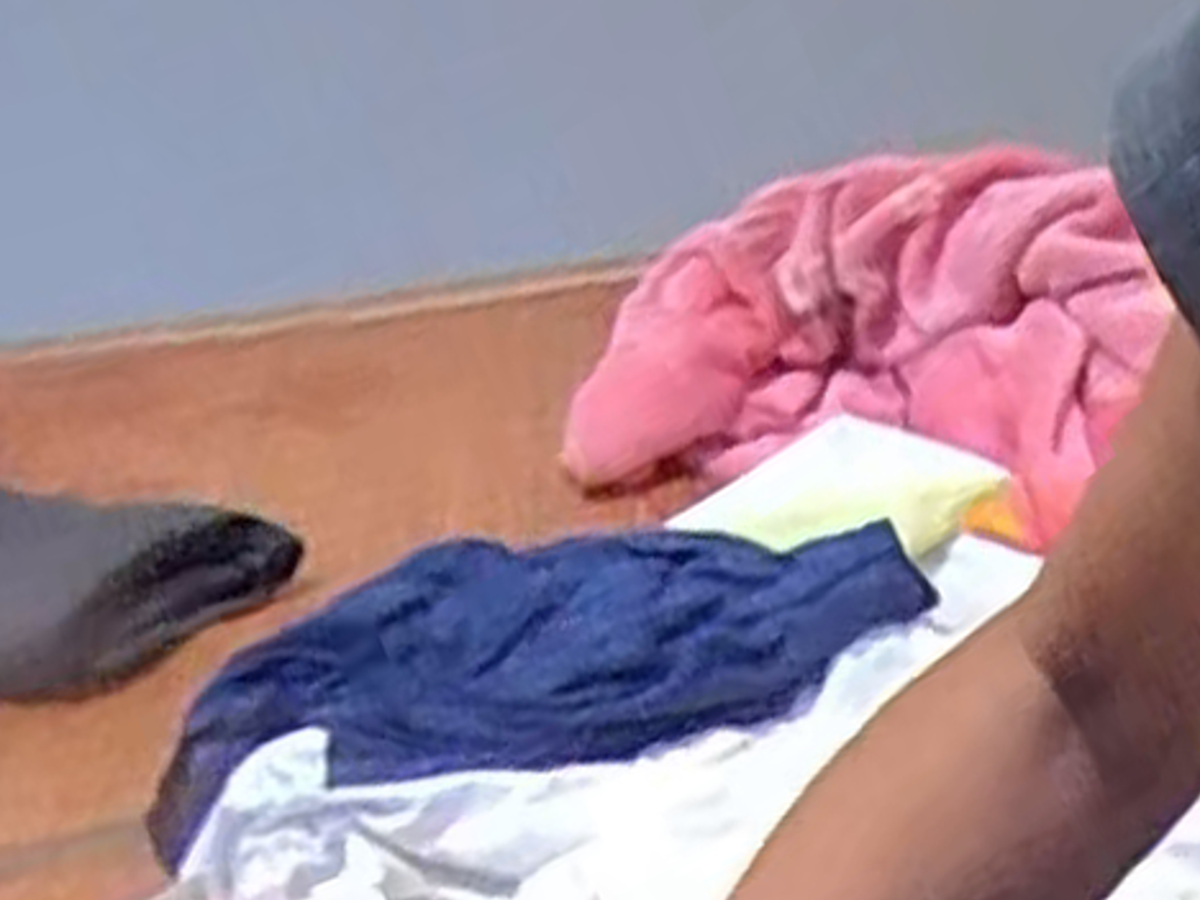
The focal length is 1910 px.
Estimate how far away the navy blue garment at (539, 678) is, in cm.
82.7
